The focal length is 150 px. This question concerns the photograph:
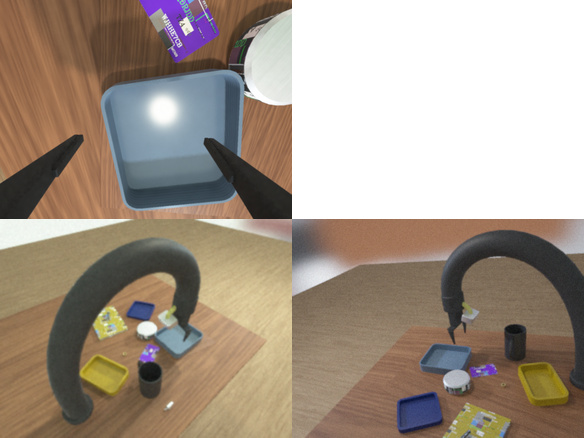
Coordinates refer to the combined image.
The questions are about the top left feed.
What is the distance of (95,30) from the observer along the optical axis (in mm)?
156

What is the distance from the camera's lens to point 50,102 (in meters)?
0.18

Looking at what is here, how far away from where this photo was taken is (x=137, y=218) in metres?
0.24

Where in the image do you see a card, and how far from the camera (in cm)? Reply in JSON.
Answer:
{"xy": [179, 19], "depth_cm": 15.3}

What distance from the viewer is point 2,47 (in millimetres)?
159

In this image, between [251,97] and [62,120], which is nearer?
[251,97]

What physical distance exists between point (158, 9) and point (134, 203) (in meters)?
0.23

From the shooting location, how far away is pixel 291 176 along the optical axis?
21.4 centimetres

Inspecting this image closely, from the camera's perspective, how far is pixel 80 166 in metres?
0.21

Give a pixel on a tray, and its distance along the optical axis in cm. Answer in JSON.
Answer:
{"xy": [173, 137], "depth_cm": 19.0}

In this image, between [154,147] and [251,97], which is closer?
[251,97]

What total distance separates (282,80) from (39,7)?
24.9 centimetres

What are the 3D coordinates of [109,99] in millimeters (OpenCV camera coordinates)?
(-43, -12, 171)

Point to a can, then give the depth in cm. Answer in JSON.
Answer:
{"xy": [270, 59], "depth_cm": 13.3}

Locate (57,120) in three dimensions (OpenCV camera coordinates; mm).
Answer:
(-113, 14, 186)

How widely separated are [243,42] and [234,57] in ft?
0.05

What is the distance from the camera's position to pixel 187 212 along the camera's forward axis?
232mm

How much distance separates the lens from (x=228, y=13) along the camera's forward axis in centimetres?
15.3

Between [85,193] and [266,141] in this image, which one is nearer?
[266,141]

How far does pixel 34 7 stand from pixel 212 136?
24.8 cm
